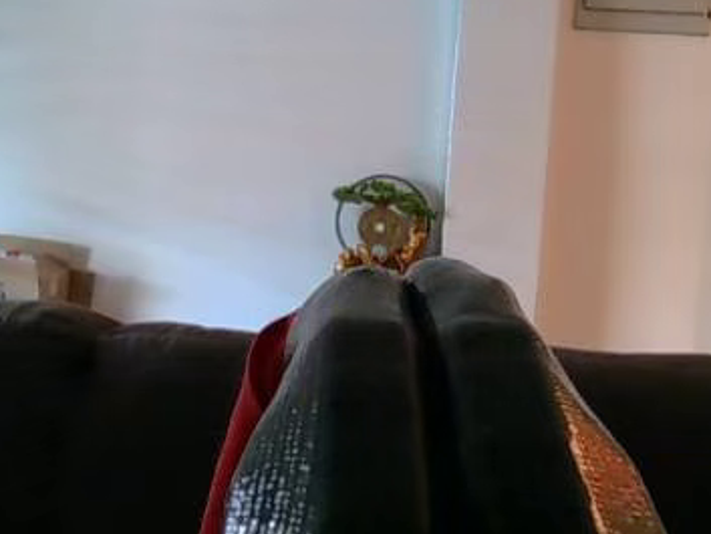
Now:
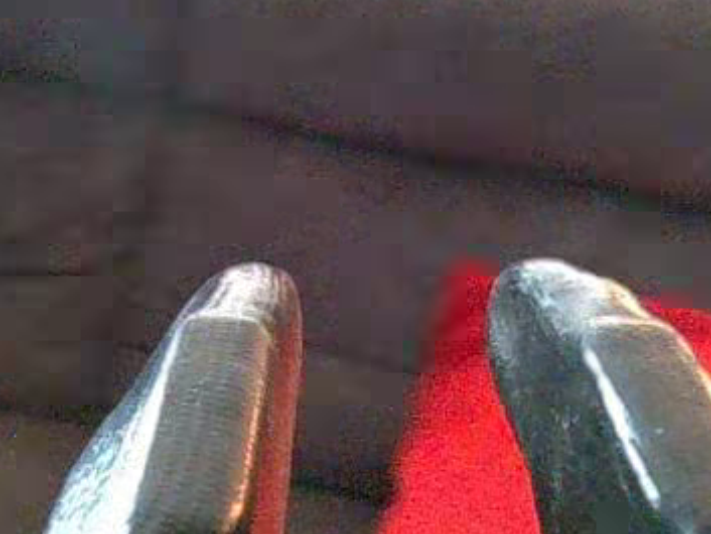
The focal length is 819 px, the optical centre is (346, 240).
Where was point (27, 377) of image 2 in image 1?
out of view
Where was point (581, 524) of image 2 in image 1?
on the gripper
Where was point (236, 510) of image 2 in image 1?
on the gripper
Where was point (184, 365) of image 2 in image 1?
on the gripper
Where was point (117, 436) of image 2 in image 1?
on the gripper
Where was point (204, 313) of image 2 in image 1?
on the gripper
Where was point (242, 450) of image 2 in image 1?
on the gripper
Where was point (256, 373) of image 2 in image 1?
on the gripper
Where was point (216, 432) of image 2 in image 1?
on the gripper
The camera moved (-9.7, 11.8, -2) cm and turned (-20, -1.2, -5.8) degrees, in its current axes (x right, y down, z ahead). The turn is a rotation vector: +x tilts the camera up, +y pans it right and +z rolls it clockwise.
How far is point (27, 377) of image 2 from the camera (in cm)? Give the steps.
Match in image 1: out of view, so can't triangulate
Depth by eye ~ 77.0 cm
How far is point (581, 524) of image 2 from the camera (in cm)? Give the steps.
Match in image 1: it moves with the camera, so can't triangulate
Depth by eye ~ 6.9 cm
